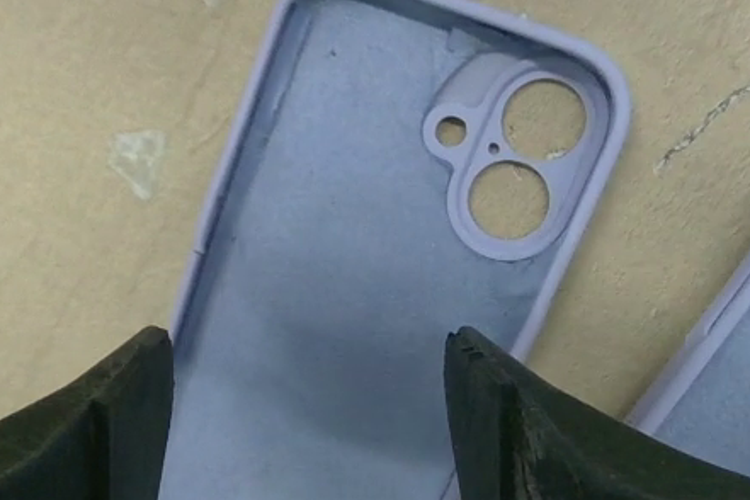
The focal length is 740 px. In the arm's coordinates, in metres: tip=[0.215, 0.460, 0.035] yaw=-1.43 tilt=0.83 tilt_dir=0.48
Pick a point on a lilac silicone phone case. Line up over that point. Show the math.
Lilac silicone phone case: at (346, 255)
Going straight down, the gripper lands at: (344, 320)
Error right in the image ≈ 0.000 m
Error up in the image ≈ 0.016 m
Image right, in the arm's axes = (cos(yaw), sin(yaw)) = (cos(-1.43), sin(-1.43)) = (0.140, -0.990)
Image up, in the arm's axes = (-sin(yaw), cos(yaw)) = (0.990, 0.140)
Move = error right × image right + error up × image up = 0.000 × (0.140, -0.990) + 0.016 × (0.990, 0.140) = (0.016, 0.002) m
Goal = tip + move = (0.215, 0.460) + (0.016, 0.002) = (0.231, 0.462) m
Length of the move = √(0.016² + 0.002²) = 0.016 m
Already lined up (within 0.02 m)? 0.016 < 0.02, so yes
